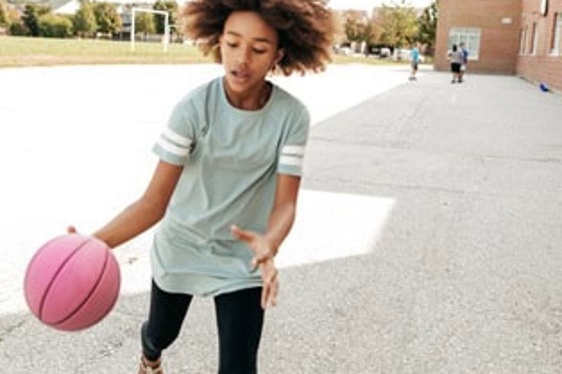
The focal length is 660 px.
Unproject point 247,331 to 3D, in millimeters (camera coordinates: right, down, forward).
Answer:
(-105, 442, 2100)

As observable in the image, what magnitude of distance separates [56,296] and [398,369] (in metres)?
1.58

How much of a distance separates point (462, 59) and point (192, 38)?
28.6 metres

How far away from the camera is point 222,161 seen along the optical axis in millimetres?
2214

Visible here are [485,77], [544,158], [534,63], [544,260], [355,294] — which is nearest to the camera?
[355,294]

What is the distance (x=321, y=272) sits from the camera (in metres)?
4.22

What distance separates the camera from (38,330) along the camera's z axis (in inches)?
126

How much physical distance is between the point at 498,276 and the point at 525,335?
2.88ft

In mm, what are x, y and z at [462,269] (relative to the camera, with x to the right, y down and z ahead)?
(1162, 518, 4438)

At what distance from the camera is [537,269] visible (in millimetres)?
4522

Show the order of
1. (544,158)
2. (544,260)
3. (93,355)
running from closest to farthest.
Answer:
(93,355) → (544,260) → (544,158)

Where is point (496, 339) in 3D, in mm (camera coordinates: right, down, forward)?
(1051, 735, 3429)

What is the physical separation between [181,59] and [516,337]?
3776 cm

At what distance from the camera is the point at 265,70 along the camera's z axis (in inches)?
88.4

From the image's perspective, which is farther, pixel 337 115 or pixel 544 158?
pixel 337 115

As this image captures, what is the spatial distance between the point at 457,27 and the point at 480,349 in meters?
45.5

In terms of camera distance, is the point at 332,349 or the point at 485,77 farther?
the point at 485,77

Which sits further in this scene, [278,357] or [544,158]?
[544,158]

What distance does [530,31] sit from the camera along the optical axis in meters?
35.3

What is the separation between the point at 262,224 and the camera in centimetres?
233

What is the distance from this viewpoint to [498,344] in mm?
3370

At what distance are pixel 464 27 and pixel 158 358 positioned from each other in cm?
4629

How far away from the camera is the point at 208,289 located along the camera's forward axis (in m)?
2.16
